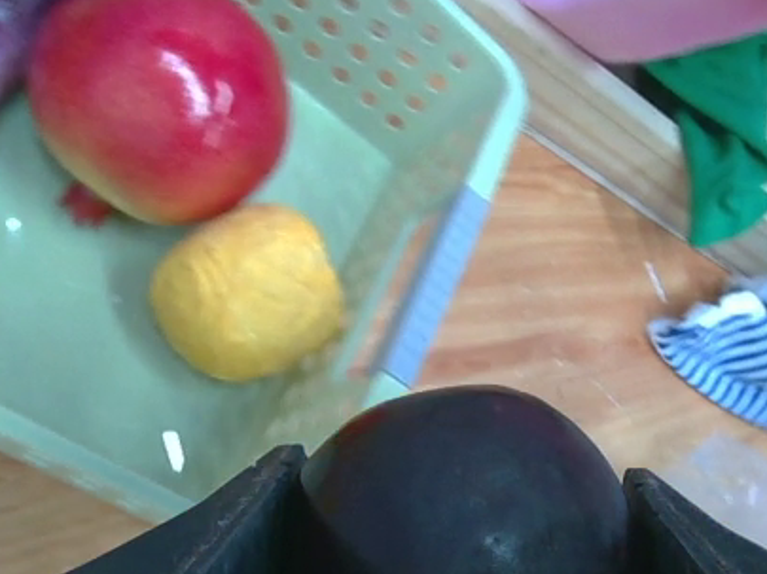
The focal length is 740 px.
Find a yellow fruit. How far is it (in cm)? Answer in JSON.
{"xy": [247, 292], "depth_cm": 23.2}
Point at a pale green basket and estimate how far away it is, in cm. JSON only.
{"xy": [423, 131], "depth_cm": 31.8}
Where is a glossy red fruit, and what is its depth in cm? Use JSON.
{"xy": [158, 93], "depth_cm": 20.9}
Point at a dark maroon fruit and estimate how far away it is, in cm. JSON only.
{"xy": [461, 567], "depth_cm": 10.3}
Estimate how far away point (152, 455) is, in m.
0.254
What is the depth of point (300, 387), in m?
0.267
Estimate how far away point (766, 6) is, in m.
0.284
